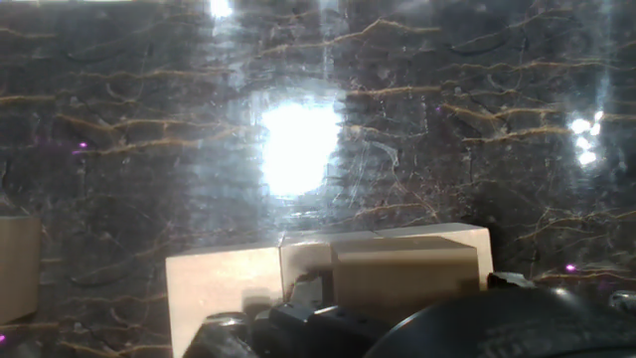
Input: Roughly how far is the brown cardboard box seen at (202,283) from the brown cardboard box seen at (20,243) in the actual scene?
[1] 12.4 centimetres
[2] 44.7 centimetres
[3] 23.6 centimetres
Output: [1]
